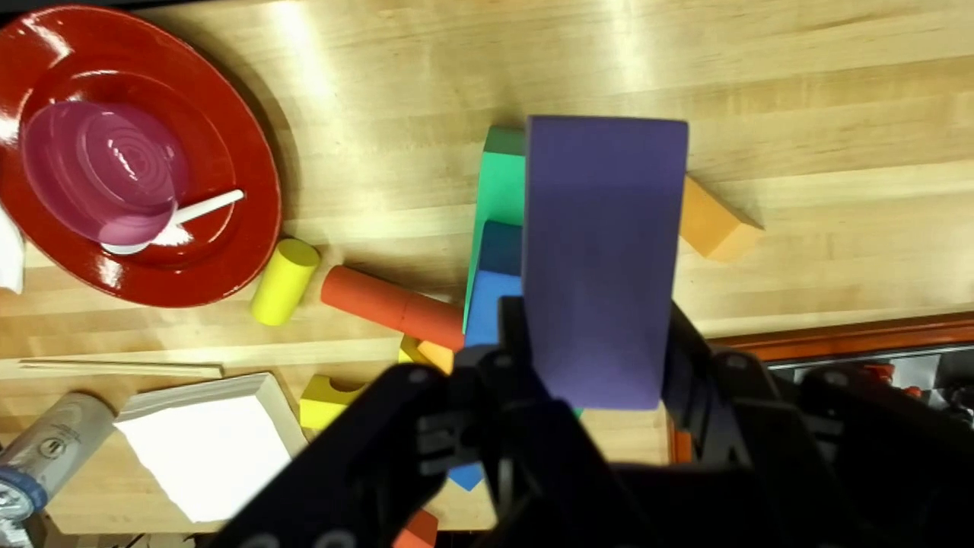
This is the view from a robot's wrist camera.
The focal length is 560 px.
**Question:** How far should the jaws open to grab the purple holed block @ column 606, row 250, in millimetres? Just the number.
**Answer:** 38

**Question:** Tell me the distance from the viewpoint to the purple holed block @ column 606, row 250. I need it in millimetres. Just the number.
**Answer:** 137

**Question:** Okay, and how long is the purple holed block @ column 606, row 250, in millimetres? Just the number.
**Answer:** 74

